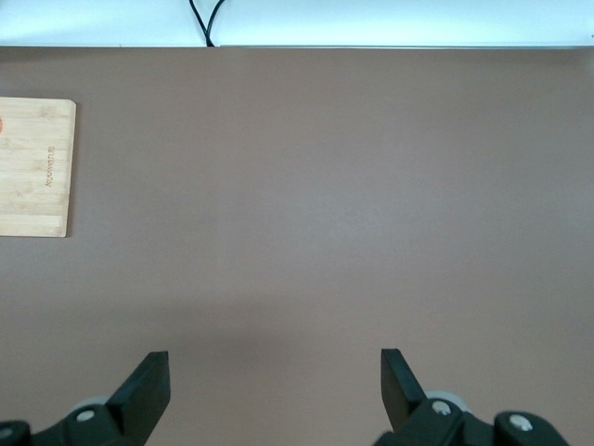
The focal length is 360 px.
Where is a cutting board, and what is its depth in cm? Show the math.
Position in the image: (35, 125)
Opposite edges: (34, 235), (38, 98)
Apparent size = sqrt((38 - 34)^2 + (235 - 98)^2) = 137 px
Real size ≈ 23.8 cm
Distance from the camera = focal length * real size / apparent size = 360 * 23.8 / 137 = 62.5 cm
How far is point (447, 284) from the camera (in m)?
0.617
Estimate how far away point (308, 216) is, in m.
0.624
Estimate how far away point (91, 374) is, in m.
0.600
